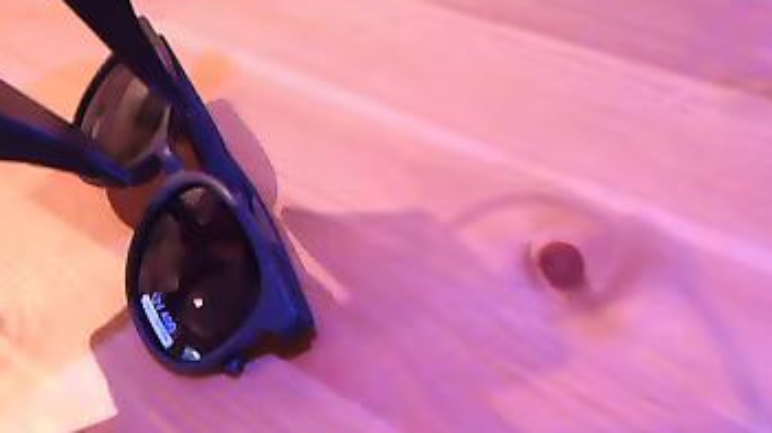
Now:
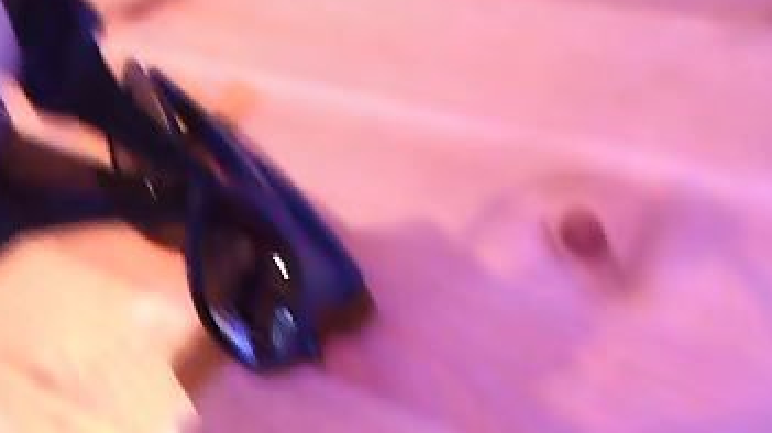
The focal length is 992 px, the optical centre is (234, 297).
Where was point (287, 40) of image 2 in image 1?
[298, 35]
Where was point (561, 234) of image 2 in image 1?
[541, 263]
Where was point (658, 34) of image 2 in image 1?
[664, 90]
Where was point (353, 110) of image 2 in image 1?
[353, 112]
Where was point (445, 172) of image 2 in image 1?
[435, 185]
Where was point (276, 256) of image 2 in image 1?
moved
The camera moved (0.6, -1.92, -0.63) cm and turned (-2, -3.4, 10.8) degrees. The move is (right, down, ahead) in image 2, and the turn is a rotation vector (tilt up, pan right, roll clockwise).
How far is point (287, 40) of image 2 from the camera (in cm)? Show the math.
Same point in image 1: (298, 35)
Lens distortion: small
Without the rotation = (298, 35) rotated by (2, 3.4, -10.8) degrees = (304, -16)
Disparity in y = -16 − 40 = -56 px
Pixels from centre = -16 − 297 = -313 px
Depth = (focal length × move down − pixels from centre × move ahead) / disparity = (992 × (-1.92) − (-313) × (-0.63)) / (-56) = (-1904.64 − 197.19) / (-56) = -2101.83 / (-56) = 37.5 cm
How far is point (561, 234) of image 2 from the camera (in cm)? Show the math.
Same point in image 1: (541, 263)
Lens distortion: small
Without the rotation = (541, 263) rotated by (2, 3.4, -10.8) degrees = (592, 164)
Disparity in y = 164 − 234 = -70 px
Pixels from centre = 164 − 297 = -133 px
Depth = (focal length × move down − pixels from centre × move ahead) / disparity = (992 × (-1.92) − (-133) × (-0.63)) / (-70) = (-1904.64 − 83.79) / (-70) = -1988.43 / (-70) = 28.4 cm
